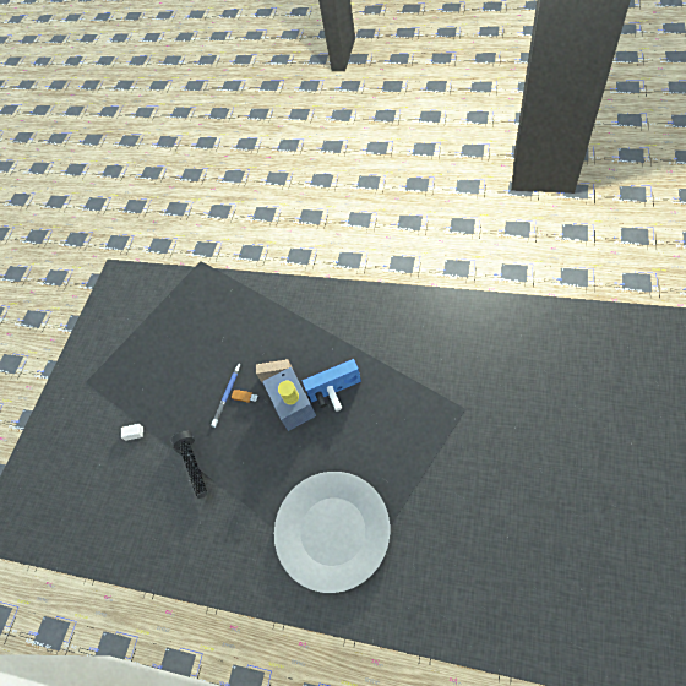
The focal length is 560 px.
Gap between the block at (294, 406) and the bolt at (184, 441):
6.0 in
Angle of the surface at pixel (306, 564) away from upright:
68°
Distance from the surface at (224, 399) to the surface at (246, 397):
1.6 in
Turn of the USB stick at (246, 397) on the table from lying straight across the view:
15°
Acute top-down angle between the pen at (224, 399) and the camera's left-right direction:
73°
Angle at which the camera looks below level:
59°
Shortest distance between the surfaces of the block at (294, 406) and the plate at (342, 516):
3.9 in
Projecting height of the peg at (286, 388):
1.5 in
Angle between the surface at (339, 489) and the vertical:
68°
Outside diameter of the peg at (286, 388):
1.1 in
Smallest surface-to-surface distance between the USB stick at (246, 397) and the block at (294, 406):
0.9 in
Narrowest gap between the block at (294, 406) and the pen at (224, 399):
3.0 in
